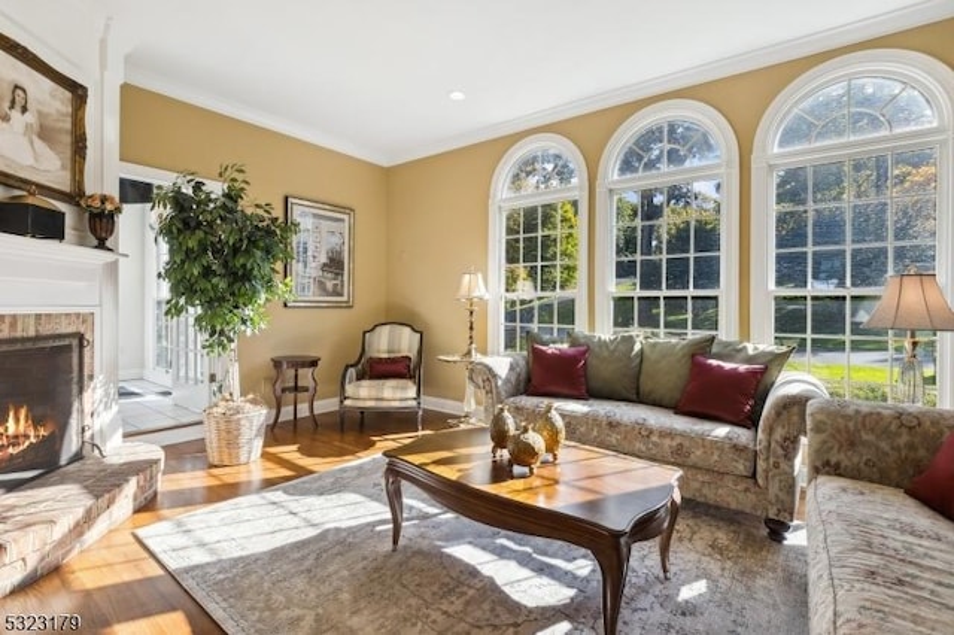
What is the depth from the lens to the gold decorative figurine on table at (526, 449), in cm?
203.3
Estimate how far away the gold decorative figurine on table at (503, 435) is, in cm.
221.7
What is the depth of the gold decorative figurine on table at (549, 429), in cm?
219.1
